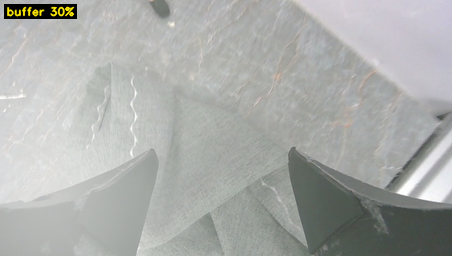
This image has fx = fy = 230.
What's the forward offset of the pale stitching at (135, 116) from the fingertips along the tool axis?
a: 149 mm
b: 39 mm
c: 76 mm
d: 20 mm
c: 76 mm

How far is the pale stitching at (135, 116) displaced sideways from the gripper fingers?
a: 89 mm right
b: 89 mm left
b: 89 mm left

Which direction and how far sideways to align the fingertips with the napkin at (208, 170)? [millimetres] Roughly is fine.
16 mm left

